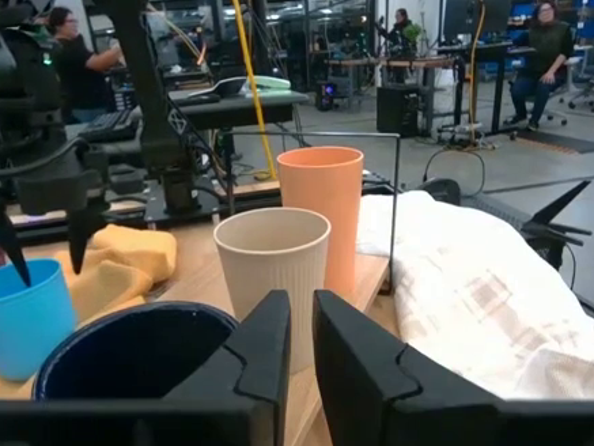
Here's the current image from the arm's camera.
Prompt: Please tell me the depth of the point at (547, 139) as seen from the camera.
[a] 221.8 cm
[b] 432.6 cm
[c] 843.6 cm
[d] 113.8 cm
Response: b

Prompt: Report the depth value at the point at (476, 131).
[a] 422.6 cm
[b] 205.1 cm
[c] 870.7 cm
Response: a

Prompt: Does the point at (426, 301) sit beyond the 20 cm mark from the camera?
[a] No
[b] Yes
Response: b

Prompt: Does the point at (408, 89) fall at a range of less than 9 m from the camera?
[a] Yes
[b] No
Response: a

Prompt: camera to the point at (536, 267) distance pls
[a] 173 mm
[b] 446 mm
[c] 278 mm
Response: b

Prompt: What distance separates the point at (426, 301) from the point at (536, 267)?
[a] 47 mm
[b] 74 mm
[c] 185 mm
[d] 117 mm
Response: d

